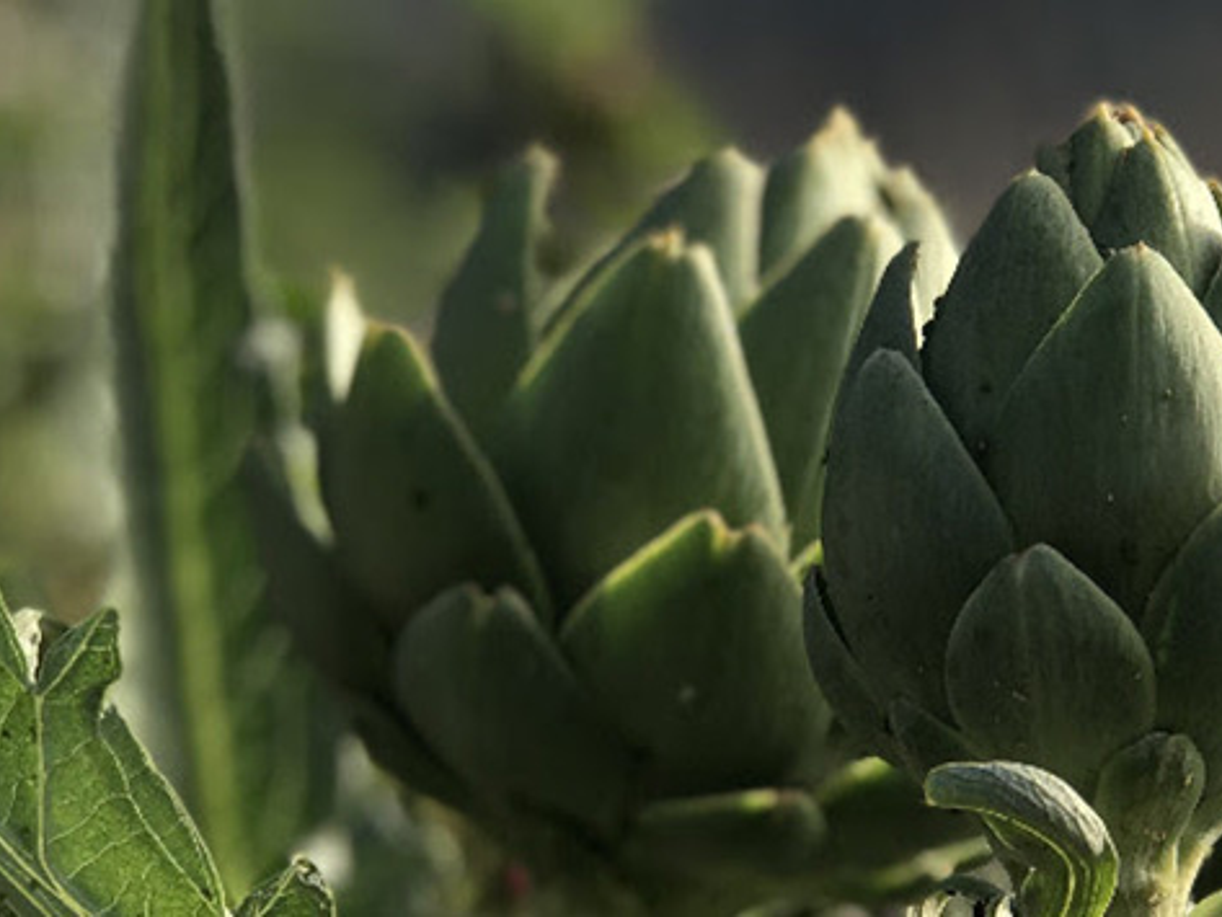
Q1. How far is the artichoke bud at (1114, 499) from where the picture was taken in centimetres? Return JSON.
A1. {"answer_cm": 49.4}

Q2. Planning a pinch grasp on the artichoke scale at (636, 419): how wide is it in centimetres? Return JSON.
A2. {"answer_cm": 3.8}

